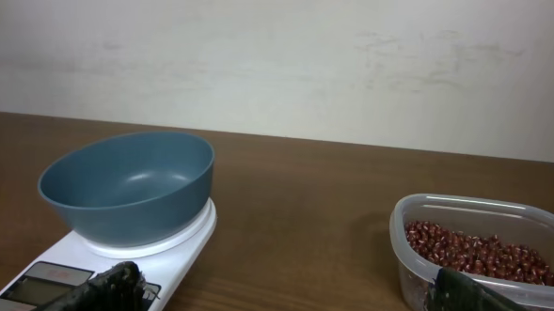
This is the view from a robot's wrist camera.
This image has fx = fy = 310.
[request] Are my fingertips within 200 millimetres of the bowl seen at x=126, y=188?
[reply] nope
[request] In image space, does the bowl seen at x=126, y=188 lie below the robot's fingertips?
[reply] nope
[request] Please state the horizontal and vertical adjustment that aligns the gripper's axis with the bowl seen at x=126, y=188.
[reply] left by 209 millimetres, down by 112 millimetres
